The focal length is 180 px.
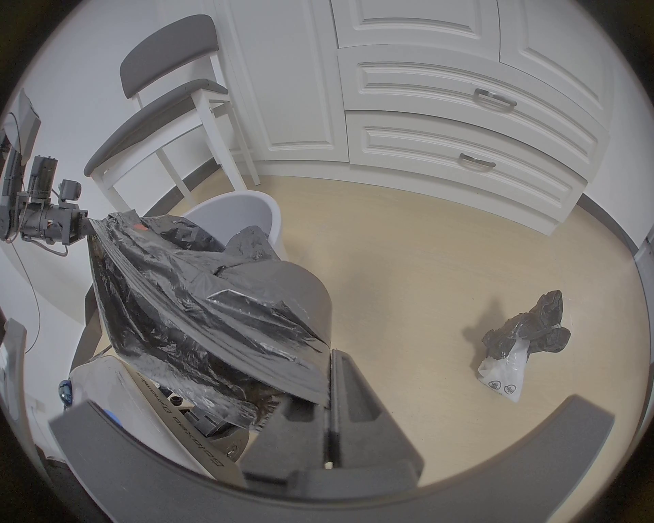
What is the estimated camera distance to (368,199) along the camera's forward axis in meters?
0.564

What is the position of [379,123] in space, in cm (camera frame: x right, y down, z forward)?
(15.3, -40.2, 41.6)

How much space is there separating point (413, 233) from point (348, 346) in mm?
338

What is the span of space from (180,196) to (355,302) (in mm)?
1196

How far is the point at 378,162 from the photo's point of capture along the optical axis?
52.1 cm

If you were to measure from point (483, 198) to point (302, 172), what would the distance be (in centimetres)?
68.5

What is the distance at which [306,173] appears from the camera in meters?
0.697

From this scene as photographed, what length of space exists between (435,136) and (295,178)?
56.3 centimetres

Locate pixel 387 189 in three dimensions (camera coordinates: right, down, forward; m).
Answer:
(0.216, -0.261, 0.587)

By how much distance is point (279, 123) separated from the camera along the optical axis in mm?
535

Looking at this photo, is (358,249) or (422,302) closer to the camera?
(422,302)

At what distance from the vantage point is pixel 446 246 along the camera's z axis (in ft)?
1.354

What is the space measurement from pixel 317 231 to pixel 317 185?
0.872ft

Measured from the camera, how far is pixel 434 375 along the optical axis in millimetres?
256

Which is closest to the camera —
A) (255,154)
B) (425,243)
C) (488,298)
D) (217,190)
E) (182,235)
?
(182,235)

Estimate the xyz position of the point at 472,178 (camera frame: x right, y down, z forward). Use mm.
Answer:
(437, -253, 405)

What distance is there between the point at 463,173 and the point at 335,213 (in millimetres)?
416

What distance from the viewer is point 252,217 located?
24.0cm

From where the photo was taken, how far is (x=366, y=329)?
33.1 cm

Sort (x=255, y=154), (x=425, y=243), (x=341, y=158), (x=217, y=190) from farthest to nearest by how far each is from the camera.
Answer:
1. (x=217, y=190)
2. (x=255, y=154)
3. (x=341, y=158)
4. (x=425, y=243)

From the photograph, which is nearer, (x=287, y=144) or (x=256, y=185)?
(x=287, y=144)

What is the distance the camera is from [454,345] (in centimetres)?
27.8
